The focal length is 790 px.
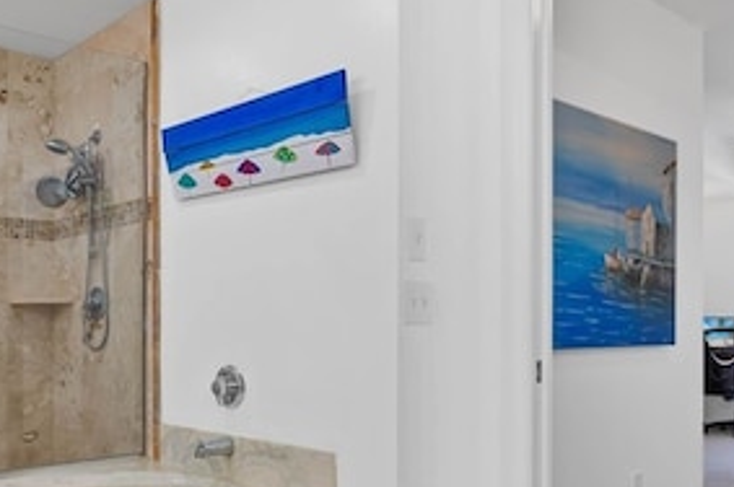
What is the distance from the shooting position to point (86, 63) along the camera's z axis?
3183 mm

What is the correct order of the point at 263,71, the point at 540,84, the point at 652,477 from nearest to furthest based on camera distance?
the point at 540,84, the point at 263,71, the point at 652,477

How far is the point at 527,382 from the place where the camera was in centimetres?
205

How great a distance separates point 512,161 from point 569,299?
81 centimetres

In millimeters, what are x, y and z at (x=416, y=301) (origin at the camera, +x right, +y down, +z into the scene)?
(122, 163, 2173)

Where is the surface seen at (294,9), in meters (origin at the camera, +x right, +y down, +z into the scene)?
(-0.23, -0.70, 2.48)

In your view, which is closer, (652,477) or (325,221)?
(325,221)

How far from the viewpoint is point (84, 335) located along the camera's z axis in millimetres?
3053

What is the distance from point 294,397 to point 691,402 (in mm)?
1888

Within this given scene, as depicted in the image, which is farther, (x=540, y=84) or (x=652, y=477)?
(x=652, y=477)

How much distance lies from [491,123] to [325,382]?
832 mm

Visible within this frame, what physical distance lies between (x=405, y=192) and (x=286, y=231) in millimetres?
436

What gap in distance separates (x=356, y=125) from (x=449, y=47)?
1.07 ft

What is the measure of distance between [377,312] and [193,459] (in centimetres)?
96

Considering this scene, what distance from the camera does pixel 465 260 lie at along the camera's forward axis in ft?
7.22

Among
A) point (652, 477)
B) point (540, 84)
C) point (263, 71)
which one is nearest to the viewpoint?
point (540, 84)

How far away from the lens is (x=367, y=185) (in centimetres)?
222

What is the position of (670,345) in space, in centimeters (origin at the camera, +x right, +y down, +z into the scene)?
(116, 42, 332)

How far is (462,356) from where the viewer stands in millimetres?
2180

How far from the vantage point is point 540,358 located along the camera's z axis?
2091 mm

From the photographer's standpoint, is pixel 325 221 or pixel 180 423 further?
pixel 180 423

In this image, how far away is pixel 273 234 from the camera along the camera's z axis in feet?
8.07

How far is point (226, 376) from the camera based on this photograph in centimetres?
254
